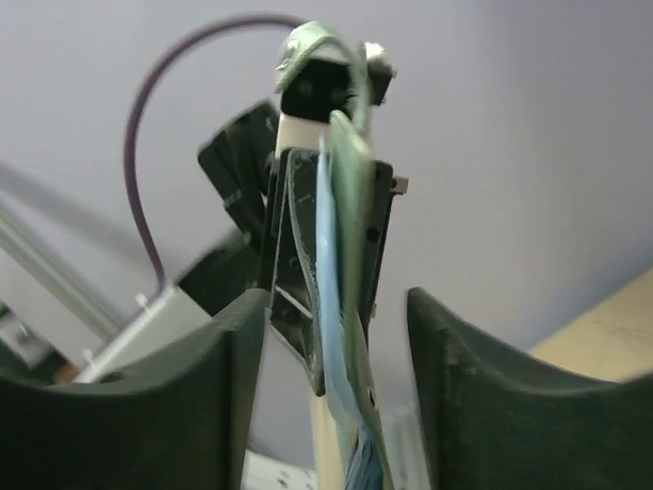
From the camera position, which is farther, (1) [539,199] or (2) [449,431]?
(1) [539,199]

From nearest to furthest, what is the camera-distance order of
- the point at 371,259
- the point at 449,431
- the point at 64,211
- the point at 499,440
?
the point at 499,440, the point at 449,431, the point at 371,259, the point at 64,211

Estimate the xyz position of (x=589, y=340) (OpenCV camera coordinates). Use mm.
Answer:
(372, 135, 573)

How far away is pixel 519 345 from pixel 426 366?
25.66 inches

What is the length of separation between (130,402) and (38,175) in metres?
0.751

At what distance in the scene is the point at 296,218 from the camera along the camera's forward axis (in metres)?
0.213

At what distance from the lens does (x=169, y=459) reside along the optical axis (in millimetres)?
66

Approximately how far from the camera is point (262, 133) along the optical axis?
302mm

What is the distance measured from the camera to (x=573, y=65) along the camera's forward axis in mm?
555

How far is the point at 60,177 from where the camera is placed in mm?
657

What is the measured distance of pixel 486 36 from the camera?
554mm

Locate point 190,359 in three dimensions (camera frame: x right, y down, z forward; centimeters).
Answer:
(-2.7, 2.3, 8.4)

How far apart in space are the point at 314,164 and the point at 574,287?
595 millimetres

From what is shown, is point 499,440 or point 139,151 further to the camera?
point 139,151

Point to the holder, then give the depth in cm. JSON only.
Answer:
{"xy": [347, 309], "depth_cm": 14.6}

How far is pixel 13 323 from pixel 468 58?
118.1 cm

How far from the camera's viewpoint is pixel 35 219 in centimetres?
68.5

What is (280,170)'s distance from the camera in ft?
0.739
